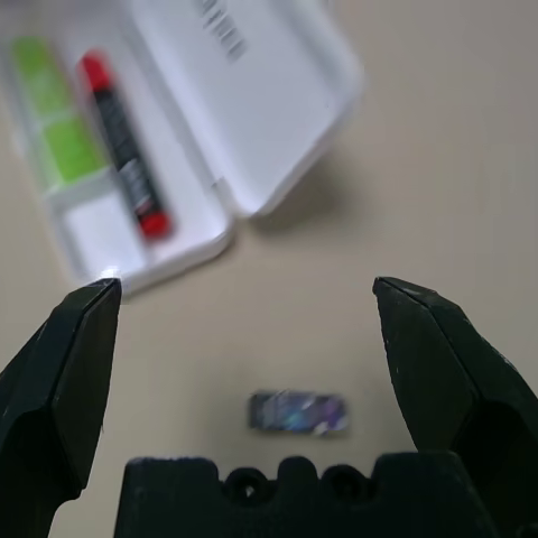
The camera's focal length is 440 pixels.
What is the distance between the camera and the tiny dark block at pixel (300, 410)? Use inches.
about 8.0 inches

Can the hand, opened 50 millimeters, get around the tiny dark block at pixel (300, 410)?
yes

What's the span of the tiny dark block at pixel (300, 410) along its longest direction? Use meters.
about 0.047 meters

